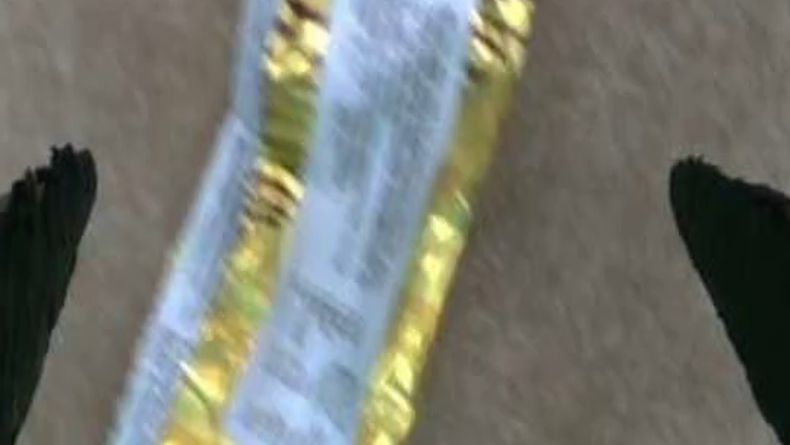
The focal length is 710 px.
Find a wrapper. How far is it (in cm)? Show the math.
Location: (329, 239)
Endpoints: (204, 175), (467, 238)
Size in pixels = sqrt((467 - 204)**2 + (238 - 175)**2) = 270 px
Real size ~ 7.4 cm
Depth = focal length * real size / size in pixels = 710 * 7.4 / 270 = 19.5 cm
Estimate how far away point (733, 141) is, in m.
0.20
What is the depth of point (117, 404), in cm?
20.8
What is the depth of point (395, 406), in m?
0.18
